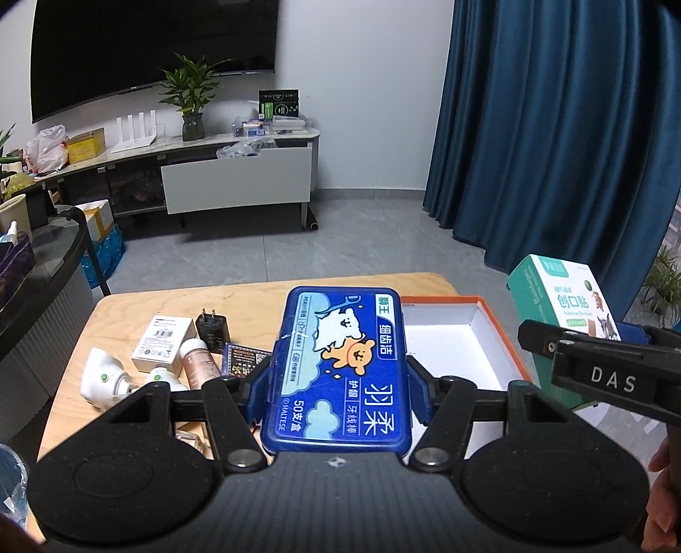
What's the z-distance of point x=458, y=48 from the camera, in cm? 116.3
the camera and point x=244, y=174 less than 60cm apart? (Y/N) N
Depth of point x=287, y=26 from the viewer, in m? 1.122
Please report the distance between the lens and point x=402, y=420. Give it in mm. 105
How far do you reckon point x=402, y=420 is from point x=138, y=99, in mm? 1748
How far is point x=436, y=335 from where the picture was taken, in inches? 14.2
